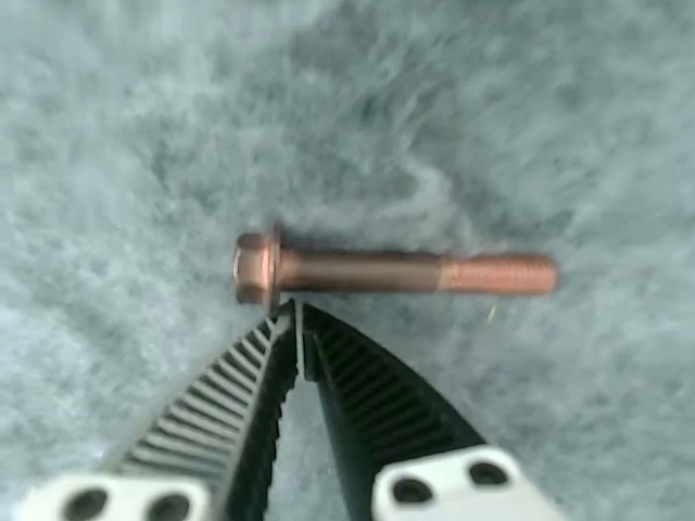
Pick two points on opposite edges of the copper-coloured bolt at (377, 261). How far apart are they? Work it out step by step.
True size ~ 6.7 cm
Endpoints: (234, 269), (515, 254)
Apparent size = sqrt((515 - 234)**2 + (269 - 254)**2) = 281 px
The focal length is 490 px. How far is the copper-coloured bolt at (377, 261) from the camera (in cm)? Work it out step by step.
Distance = focal length * true size / apparent size = 490 * 6.7 / 281 = 11.7 cm
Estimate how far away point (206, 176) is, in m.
0.10
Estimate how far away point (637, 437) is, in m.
0.14
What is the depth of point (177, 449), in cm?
8.3
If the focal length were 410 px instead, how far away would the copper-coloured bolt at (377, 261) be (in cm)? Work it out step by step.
Distance = focal length * true size / apparent size = 410 * 6.7 / 281 = 9.8 cm
